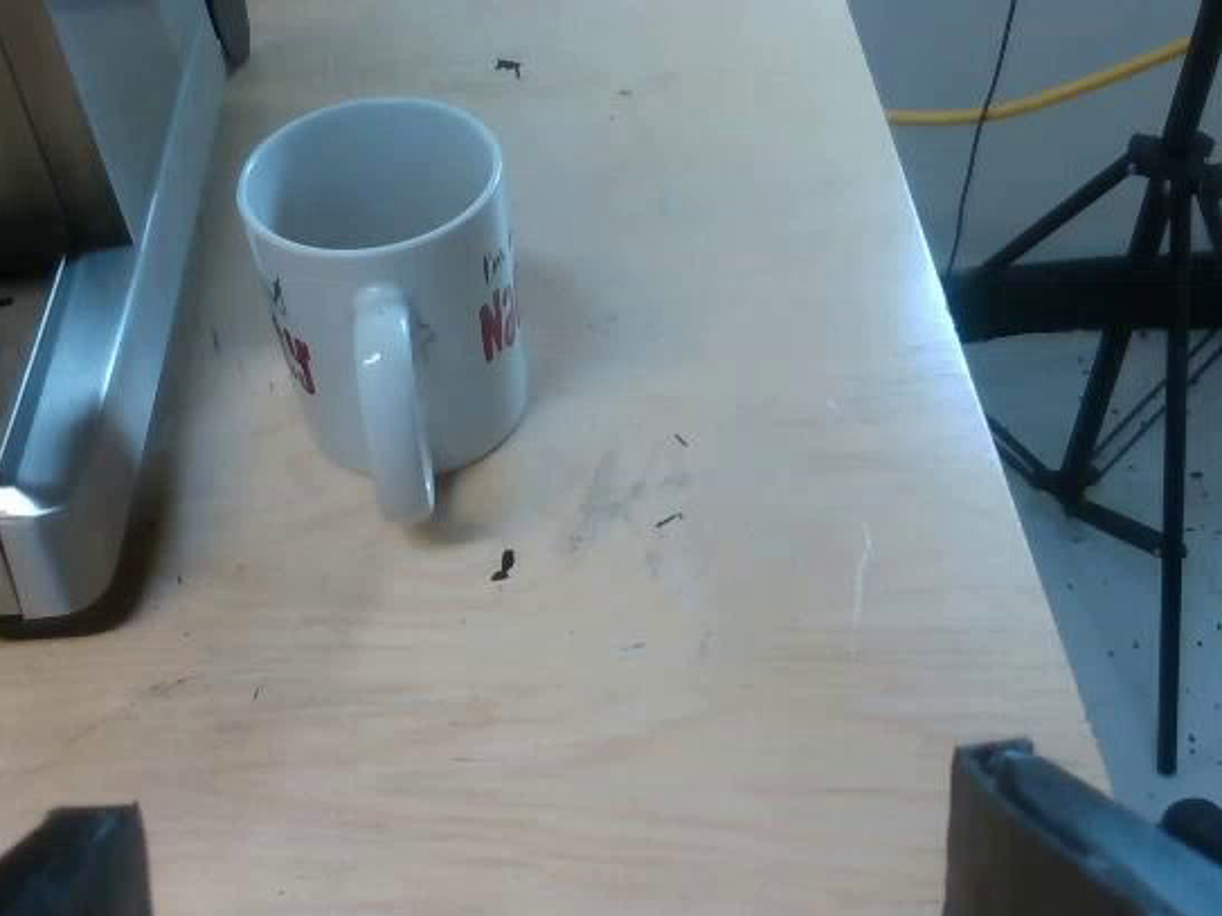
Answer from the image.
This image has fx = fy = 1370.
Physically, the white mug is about twelve centimetres in length.
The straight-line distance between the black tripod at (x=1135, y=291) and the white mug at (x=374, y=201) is ninety-nine centimetres.
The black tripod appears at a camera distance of one hundred twenty-five centimetres.
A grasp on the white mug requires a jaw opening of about eight centimetres.
